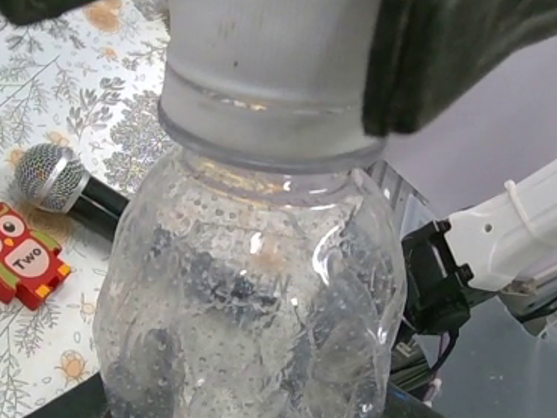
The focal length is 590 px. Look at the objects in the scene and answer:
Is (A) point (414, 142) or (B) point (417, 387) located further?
(A) point (414, 142)

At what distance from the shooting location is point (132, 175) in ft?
1.736

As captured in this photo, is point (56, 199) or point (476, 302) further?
point (476, 302)

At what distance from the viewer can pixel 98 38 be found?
61.0cm

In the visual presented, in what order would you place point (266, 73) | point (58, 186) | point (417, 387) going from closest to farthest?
point (266, 73) < point (58, 186) < point (417, 387)

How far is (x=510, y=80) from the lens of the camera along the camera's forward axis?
73.5cm

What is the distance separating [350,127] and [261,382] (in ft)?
0.116

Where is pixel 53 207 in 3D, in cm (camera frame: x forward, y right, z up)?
(42.7, -16.4, 0.1)

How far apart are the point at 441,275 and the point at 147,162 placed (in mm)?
282

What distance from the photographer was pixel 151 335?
0.081 m

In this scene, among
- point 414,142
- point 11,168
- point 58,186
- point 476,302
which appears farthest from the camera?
point 414,142

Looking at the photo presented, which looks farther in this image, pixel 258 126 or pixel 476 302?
pixel 476 302

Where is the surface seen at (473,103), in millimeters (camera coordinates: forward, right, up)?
(762, 241, 129)

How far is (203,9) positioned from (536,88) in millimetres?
744

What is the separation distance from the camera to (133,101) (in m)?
0.588

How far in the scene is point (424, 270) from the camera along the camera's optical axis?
514 millimetres

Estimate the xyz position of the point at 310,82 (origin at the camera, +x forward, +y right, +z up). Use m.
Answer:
(0.068, 0.003, 0.014)

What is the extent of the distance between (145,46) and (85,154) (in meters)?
0.195

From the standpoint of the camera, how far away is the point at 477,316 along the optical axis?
2.546ft

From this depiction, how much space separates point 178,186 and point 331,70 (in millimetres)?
27

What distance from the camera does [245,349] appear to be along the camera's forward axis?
78 mm

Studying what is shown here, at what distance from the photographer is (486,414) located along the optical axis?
0.665 metres

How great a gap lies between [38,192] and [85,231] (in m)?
0.056
